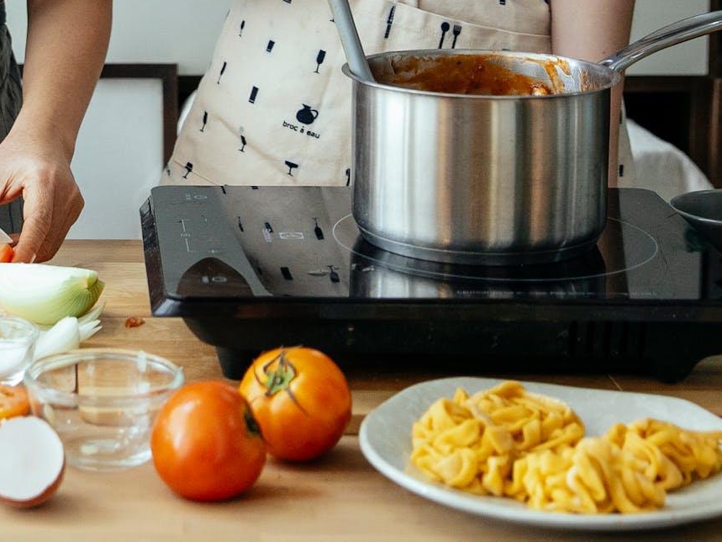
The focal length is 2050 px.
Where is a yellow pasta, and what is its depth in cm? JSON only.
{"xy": [558, 452], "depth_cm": 117.5}
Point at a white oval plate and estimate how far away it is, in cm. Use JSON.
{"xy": [597, 419], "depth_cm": 125.6}
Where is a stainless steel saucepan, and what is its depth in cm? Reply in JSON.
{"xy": [492, 153], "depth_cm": 130.9}
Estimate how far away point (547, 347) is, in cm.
131.8
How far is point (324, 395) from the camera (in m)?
1.21
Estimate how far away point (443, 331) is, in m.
1.30
